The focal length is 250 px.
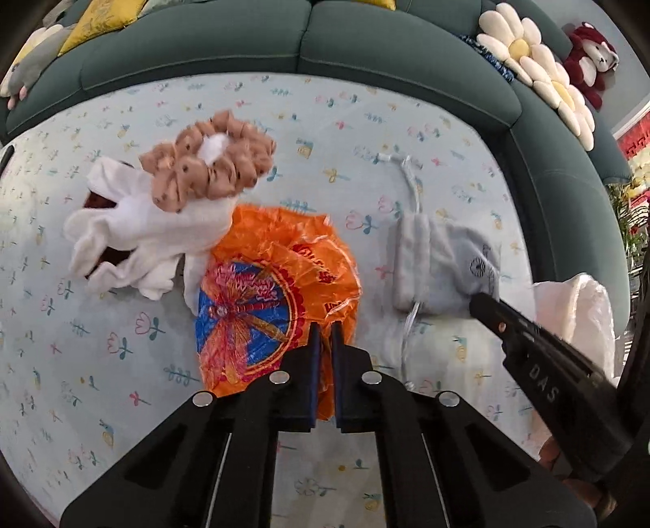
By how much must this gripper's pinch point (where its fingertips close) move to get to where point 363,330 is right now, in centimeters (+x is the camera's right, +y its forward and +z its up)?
(2.4, 2.3, -0.7)

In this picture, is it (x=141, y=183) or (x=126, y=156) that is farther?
(x=126, y=156)

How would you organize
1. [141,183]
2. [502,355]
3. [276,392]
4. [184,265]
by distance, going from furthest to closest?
[502,355] > [184,265] > [141,183] > [276,392]

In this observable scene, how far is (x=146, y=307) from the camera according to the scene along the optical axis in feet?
0.428

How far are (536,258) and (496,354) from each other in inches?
21.77

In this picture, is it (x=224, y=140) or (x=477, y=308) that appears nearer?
(x=224, y=140)

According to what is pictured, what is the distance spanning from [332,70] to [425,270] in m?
0.574

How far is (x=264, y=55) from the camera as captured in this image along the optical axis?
1.403ft

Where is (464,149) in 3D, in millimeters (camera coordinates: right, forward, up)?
(159, 232, 131)

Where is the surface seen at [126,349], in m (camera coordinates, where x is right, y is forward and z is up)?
(-0.131, 0.119, -0.056)

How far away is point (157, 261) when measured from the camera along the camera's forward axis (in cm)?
11.8

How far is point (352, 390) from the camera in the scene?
0.073 metres

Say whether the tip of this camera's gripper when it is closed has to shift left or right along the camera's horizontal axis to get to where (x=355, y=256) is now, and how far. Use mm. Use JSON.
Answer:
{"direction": "right", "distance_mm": 20}

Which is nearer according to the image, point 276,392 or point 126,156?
point 276,392

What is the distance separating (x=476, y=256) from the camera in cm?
15.7

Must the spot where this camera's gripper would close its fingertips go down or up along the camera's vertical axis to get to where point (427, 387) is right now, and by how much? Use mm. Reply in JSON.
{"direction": "down", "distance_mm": 51}

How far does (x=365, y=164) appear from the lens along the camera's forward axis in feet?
0.633

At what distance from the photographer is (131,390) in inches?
4.39

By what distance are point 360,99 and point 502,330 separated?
24.7 cm

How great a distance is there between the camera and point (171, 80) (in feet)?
0.631

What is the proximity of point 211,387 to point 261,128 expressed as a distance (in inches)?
7.73

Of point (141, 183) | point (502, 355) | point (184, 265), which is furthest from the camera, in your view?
point (502, 355)

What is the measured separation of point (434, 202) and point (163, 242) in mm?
200

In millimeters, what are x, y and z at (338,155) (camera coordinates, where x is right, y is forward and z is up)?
(10, 191, 88)

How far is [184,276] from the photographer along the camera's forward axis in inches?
5.17

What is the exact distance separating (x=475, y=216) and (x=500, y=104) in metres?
0.658

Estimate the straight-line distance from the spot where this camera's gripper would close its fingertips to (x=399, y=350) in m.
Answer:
0.058
